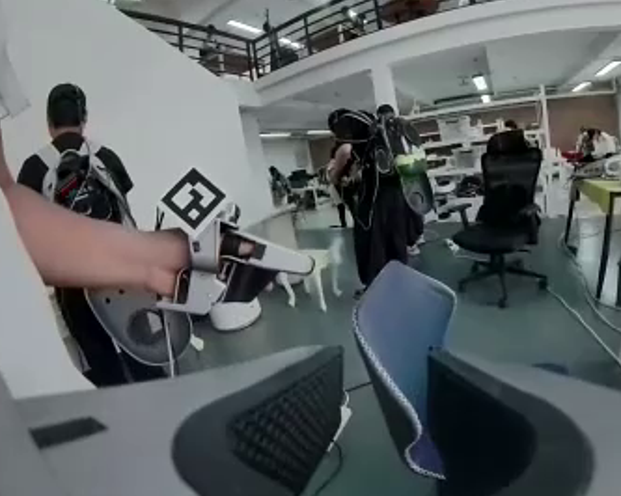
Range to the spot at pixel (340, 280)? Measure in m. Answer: 2.723
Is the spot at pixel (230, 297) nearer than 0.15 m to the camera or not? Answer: no
